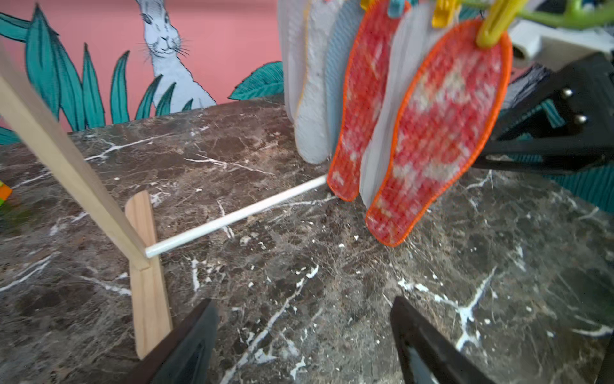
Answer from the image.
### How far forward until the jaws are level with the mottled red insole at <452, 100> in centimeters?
Around 12.7 cm forward.

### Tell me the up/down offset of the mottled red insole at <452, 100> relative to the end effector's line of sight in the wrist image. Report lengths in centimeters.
6.7 cm up in the wrist view.

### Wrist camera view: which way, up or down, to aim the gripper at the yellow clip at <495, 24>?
Up, toward the yellow clip at <495, 24>.

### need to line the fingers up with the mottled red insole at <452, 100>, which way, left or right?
I'd say right.

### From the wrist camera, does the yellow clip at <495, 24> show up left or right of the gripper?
Should be right.

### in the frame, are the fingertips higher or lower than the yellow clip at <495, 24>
In the frame, the fingertips appear lower than the yellow clip at <495, 24>.

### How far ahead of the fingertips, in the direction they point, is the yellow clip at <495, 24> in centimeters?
11.3 cm in the pointing direction.

